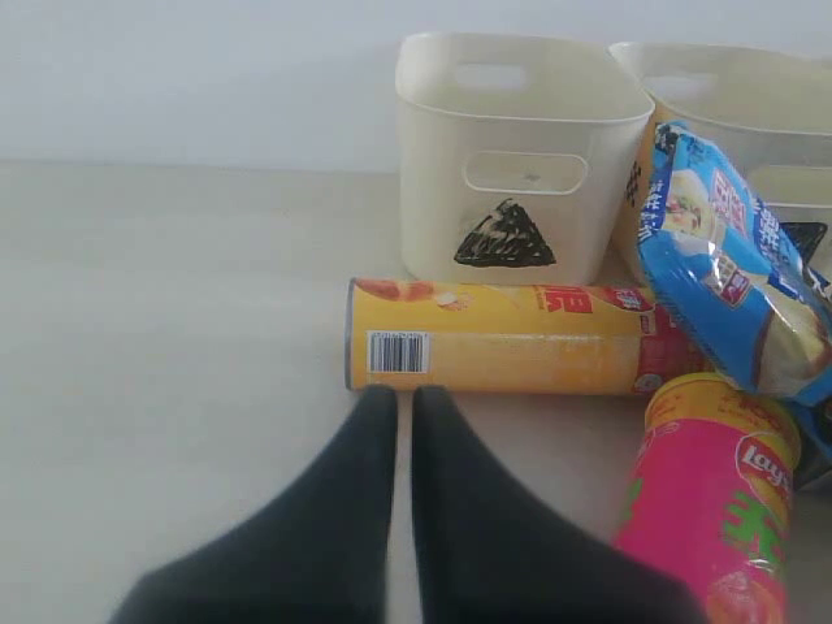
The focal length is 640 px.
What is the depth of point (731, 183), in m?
0.288
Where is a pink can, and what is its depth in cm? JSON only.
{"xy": [709, 494], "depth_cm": 24.9}
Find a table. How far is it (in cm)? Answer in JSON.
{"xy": [169, 325], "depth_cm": 43.7}
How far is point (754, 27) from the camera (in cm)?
61.2
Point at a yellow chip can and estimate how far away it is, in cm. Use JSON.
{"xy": [507, 338], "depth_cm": 33.8}
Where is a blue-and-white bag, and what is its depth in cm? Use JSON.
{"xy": [728, 260], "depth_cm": 26.2}
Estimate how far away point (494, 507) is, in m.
0.072
